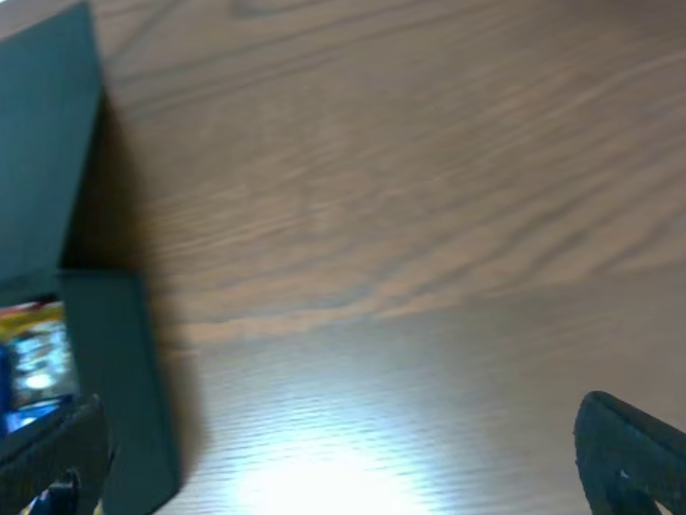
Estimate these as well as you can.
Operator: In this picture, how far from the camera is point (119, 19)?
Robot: 0.397 m
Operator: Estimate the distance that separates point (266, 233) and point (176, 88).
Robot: 0.143 m
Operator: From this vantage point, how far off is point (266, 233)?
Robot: 0.360 m
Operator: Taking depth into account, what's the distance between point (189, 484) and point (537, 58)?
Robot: 0.399 m
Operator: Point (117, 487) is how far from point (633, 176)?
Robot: 0.384 m
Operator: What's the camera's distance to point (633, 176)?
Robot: 0.297 m
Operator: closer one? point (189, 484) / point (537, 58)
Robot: Point (537, 58)
